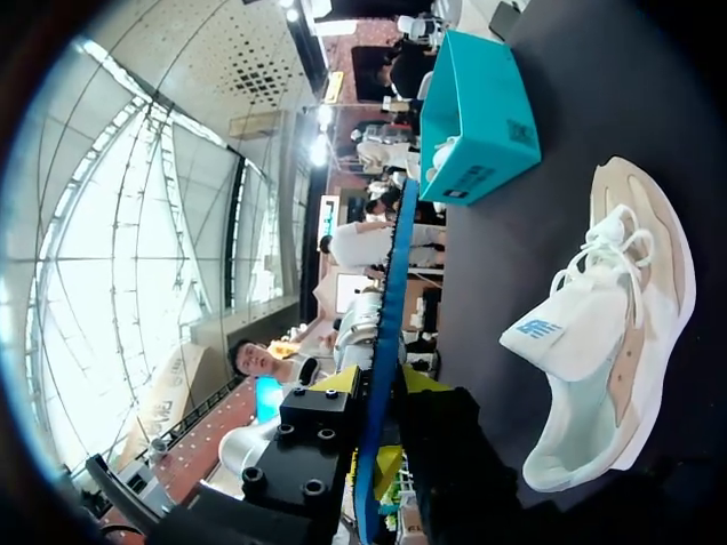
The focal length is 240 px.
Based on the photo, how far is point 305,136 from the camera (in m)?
5.665

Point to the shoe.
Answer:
(615, 329)

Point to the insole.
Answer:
[392, 307]

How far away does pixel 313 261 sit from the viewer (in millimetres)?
7021

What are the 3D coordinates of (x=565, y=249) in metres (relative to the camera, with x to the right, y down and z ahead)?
(0.262, -0.032, 0.232)

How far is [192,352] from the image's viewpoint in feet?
12.533

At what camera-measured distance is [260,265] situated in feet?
20.198

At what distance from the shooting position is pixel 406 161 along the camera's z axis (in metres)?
2.419

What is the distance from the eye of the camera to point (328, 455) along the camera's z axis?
0.054 m

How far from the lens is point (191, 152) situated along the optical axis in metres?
3.732

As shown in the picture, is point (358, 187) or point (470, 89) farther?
point (358, 187)

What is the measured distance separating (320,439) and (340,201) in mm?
6539

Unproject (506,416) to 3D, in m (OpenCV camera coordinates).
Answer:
(0.251, 0.257, 0.315)

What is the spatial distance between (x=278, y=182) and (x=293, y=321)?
3.963 meters

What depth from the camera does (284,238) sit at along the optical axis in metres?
6.379

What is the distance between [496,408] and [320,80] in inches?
277.20

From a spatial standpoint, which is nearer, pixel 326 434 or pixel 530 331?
pixel 326 434

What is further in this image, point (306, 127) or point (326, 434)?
point (306, 127)

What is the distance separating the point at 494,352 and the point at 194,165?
5.866 meters
